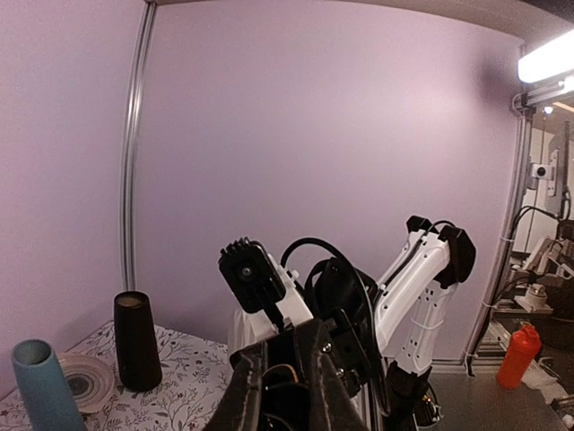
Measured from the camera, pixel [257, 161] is 0.734 m away.
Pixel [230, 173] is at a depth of 0.751 m.
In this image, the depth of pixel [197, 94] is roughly 0.734 m.
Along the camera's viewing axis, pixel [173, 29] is 0.717 m out.
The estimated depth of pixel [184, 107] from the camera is 0.745 m.
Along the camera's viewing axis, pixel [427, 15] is 0.602 m out.
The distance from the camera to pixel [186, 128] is 0.754 m.
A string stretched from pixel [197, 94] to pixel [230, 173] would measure 0.228 m.
